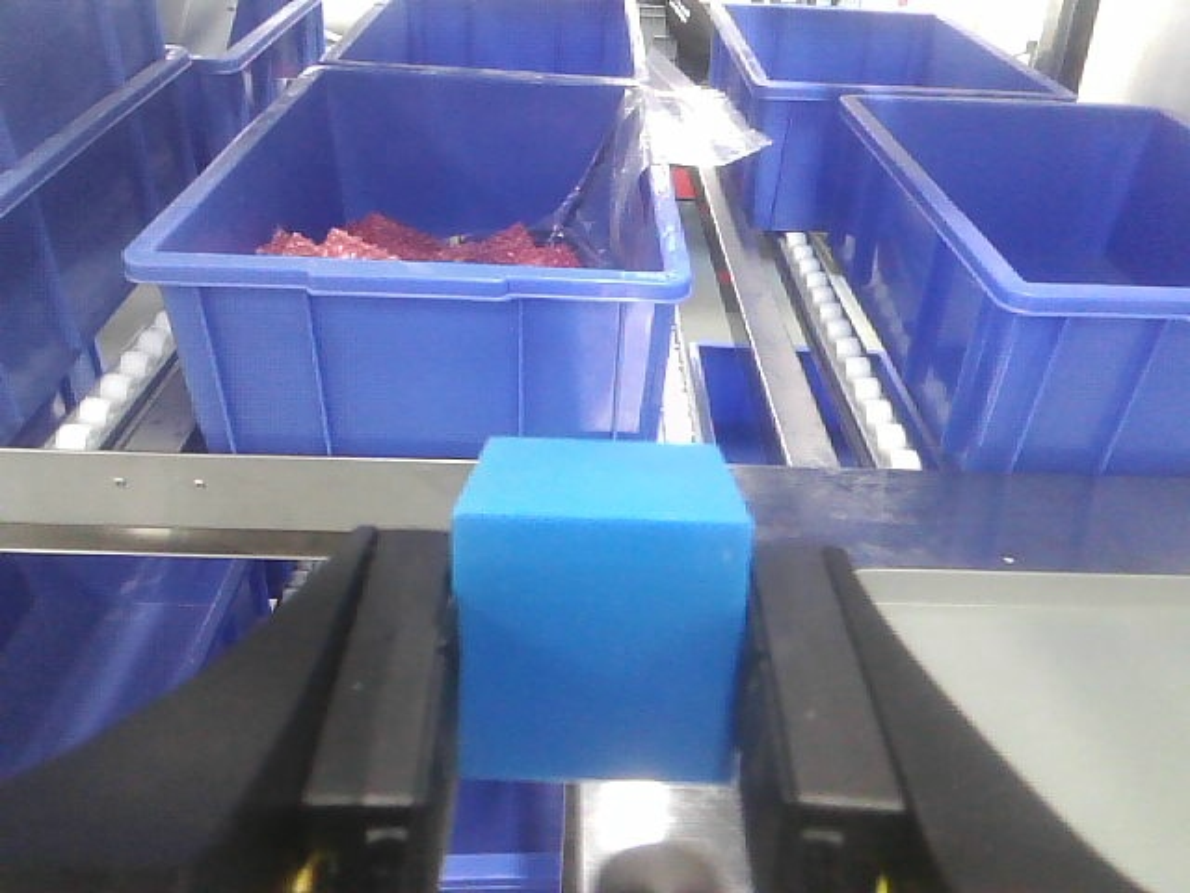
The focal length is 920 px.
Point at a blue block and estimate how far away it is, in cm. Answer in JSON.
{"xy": [599, 596], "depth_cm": 10.5}
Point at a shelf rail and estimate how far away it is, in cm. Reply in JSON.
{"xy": [186, 486], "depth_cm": 65.4}
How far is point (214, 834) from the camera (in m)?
0.061
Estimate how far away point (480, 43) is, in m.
1.320
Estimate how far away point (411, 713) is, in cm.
8.5
